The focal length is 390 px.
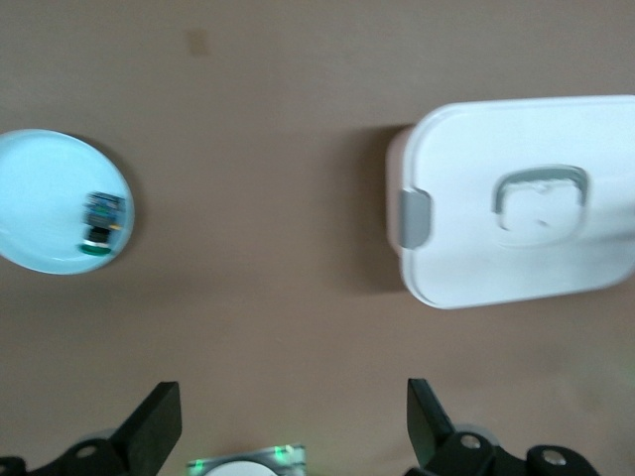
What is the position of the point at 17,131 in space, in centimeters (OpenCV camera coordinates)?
(-37.7, -13.8, 47.4)

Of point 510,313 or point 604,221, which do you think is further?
point 510,313

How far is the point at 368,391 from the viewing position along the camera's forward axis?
67.0 centimetres

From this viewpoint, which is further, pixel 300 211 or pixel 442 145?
pixel 300 211

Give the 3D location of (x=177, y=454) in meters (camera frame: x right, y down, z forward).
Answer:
(-0.242, 0.358, 0.642)

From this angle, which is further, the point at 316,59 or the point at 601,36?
the point at 601,36

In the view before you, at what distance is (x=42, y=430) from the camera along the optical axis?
1.936 feet

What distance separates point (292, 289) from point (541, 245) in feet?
1.135

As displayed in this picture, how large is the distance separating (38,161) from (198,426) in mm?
464

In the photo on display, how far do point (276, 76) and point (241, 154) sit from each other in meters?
0.112

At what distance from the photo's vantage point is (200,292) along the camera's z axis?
1.874 ft

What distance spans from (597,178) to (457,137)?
19.5 centimetres

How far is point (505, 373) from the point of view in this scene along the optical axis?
0.710m

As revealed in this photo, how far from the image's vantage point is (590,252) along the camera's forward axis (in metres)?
0.487

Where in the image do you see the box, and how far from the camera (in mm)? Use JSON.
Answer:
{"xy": [517, 204], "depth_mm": 451}

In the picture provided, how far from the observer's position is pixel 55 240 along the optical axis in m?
0.513

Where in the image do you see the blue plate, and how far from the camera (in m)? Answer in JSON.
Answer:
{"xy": [40, 214], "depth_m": 0.502}

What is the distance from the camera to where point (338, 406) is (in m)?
0.669

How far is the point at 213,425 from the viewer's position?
2.095ft
